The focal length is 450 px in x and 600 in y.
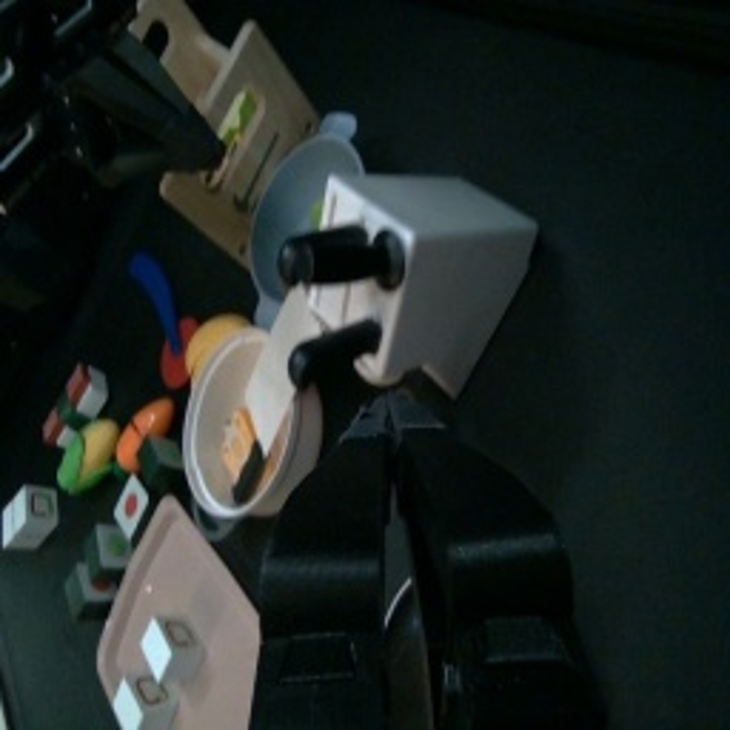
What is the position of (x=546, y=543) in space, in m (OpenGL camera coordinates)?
(0.030, -0.021, -0.072)

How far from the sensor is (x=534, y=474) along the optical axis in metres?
0.28

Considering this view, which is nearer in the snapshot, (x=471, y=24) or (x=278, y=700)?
(x=278, y=700)

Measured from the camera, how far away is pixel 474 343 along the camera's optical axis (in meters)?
0.30

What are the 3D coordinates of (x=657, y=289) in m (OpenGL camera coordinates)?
(0.175, 0.035, -0.266)

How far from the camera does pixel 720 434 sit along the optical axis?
235 millimetres

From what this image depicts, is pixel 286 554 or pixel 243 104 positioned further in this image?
pixel 243 104

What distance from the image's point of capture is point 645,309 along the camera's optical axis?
0.875ft

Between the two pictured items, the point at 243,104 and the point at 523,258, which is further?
the point at 243,104

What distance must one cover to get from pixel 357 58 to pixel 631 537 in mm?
404

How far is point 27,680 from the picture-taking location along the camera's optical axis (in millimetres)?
518

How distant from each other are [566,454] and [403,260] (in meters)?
0.14

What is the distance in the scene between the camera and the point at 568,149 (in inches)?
12.39

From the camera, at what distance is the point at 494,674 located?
6.6 cm

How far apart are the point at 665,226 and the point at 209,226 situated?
0.35m

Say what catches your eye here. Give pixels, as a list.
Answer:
- white knife block (432, 278)

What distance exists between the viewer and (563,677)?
66 mm

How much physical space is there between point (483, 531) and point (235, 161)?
1.216ft
